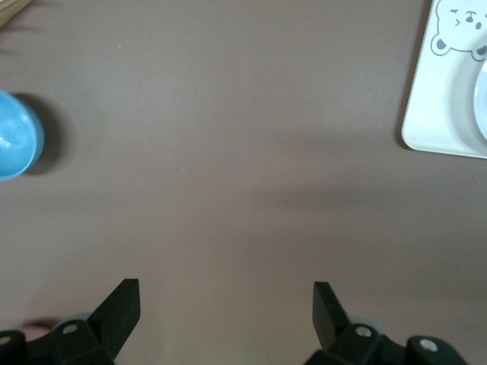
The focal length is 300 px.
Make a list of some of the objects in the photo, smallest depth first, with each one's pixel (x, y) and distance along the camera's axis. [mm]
1. blue bowl: [21, 131], 478 mm
2. white tray: [440, 117], 501 mm

